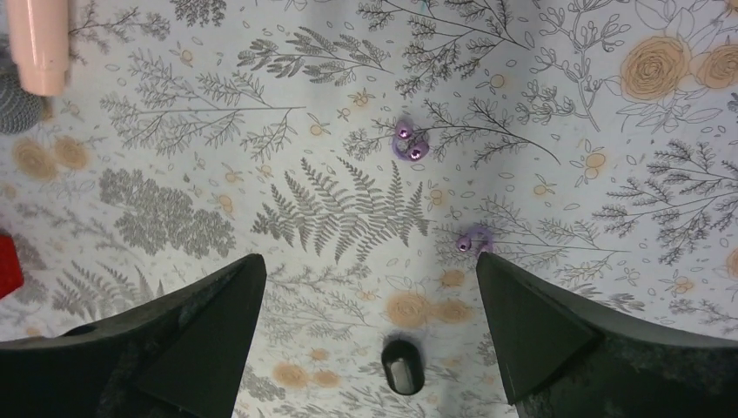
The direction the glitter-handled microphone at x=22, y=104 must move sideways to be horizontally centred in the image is right.
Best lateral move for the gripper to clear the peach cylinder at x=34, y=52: right.
